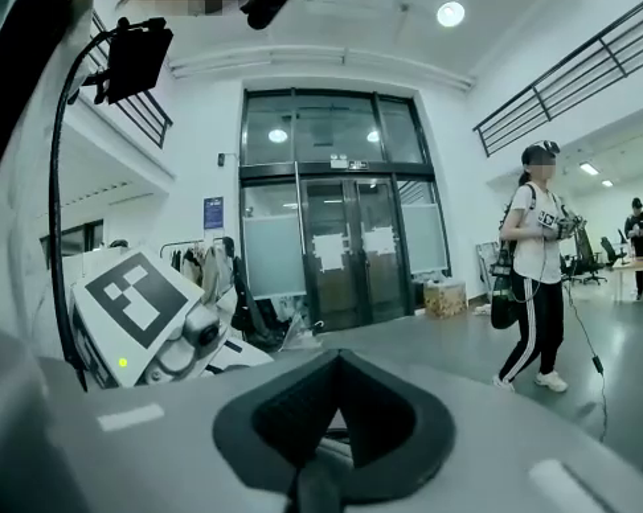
Judging by eye, the point at column 229, row 221 is 2.67 m from the camera.
Measured point to point, the point at column 285, row 237 and the point at column 463, row 344 are 2.76 m apart.
The camera sees the point at column 478, row 154 at a depth of 3.11 m.
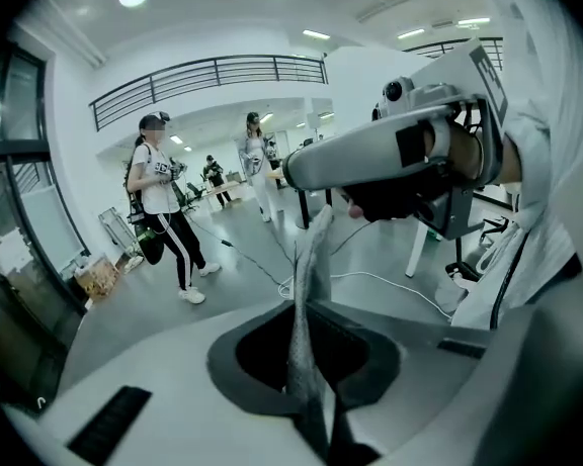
Judging by eye, the point at column 219, row 267 is 1.63 m from the camera.
Measured point to point, the point at column 392, row 229 and the point at column 197, row 307 are 2.16 m apart.
The camera sees the point at column 167, row 277 at a depth of 1.63 m.
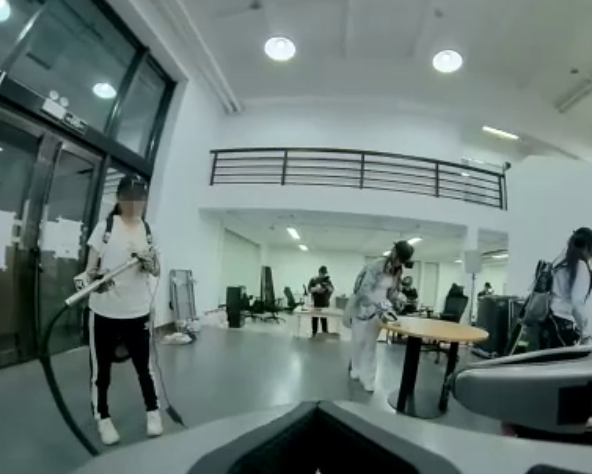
Judging by eye, the point at column 300, row 179 is 4.59 m from the camera.
Measured point to point, the point at column 435, row 107 and the point at column 300, row 179 are 3.35 m apart.
The camera sees the point at column 127, row 220 at a depth of 1.30 m.
